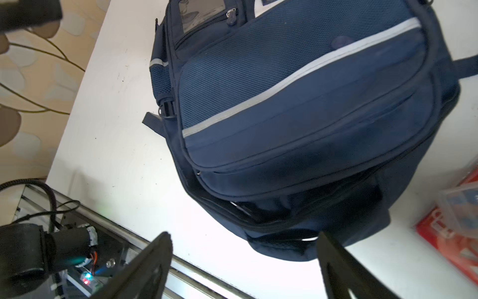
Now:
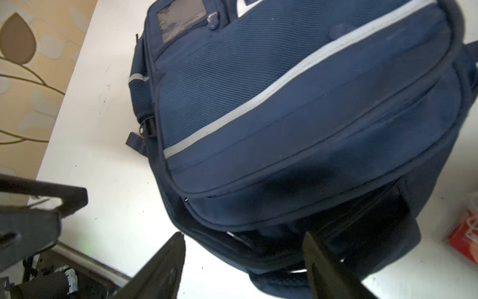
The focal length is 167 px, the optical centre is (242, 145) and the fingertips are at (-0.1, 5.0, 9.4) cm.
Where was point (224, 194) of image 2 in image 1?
[231, 171]
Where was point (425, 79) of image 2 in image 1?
[397, 90]
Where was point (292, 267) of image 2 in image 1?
[282, 233]
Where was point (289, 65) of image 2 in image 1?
[295, 67]
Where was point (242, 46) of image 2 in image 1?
[256, 45]
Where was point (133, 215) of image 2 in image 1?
[147, 186]
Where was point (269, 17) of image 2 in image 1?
[283, 21]
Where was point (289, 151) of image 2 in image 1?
[288, 139]
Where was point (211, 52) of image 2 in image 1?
[228, 47]
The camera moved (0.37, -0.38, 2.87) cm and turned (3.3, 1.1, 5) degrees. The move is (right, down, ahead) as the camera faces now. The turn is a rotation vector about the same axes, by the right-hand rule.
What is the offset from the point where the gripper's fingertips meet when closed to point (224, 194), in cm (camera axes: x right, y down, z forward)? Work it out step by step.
Match in image 1: (231, 171)
Lens distortion: small
Corrected for the turn = (231, 171) rotated by (-3.3, -1.1, -5) degrees = (230, 182)
Shift in y = 182 - 194 = -12 px
Pixels from centre = 182 - 145 = 37 px
Depth = (focal length * move down - pixels from centre * move ahead) / shift = (167 * (-0.38) - 37 * 2.87) / (-12) = (-63.46 - 106.19) / (-12) = -169.65 / (-12) = 14.1 cm
Right of the camera ~ -1.5 cm
Down from the camera ~ 3.9 cm
Offset = (right, down, depth) - fingertips = (-1.5, 3.9, 14.1) - (-0.1, 5.0, 9.4) = (-1.4, -1.1, 4.7) cm
Would closing now pinch that exact spot? no
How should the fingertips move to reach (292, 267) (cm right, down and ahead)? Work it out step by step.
Match in image 1: (282, 233)
Lens distortion: small
Corrected for the turn = (282, 233) rotated by (-3.3, -1.1, -5) degrees = (288, 241)
Shift in y = 241 - 267 = -26 px
Pixels from centre = 241 - 145 = 96 px
Depth = (focal length * move down - pixels from centre * move ahead) / shift = (167 * (-0.38) - 96 * 2.87) / (-26) = (-63.46 - 275.52) / (-26) = -338.98 / (-26) = 13.0 cm
Right of the camera ~ 3.9 cm
Down from the camera ~ 8.9 cm
Offset = (right, down, depth) - fingertips = (3.9, 8.9, 13.0) - (-0.1, 5.0, 9.4) = (4.0, 3.9, 3.6) cm
Would closing now pinch that exact spot? no
